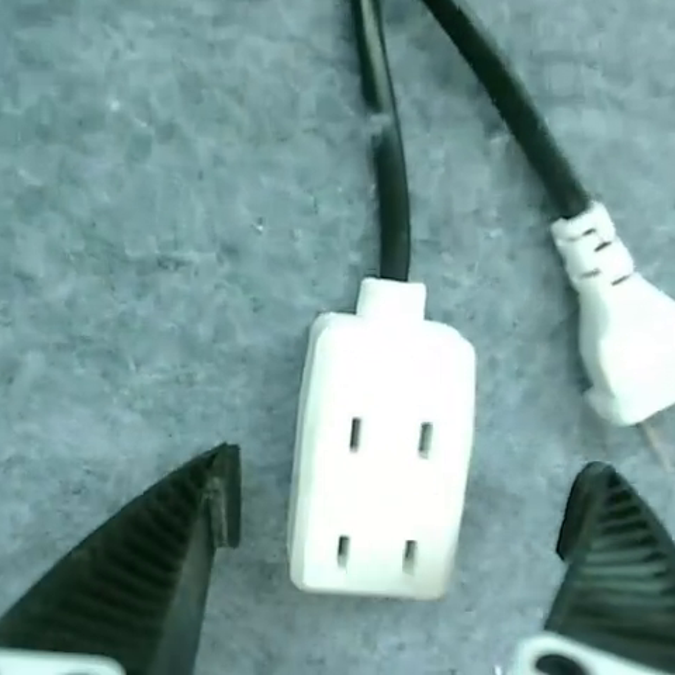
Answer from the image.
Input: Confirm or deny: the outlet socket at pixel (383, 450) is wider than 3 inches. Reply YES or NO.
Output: NO.
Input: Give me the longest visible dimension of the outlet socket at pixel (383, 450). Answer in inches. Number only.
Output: 2.3
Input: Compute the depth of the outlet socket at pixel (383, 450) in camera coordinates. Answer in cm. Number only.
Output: 11.5
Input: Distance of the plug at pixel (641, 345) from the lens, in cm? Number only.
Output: 12.2
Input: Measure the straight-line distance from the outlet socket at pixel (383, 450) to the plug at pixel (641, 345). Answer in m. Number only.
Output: 0.054
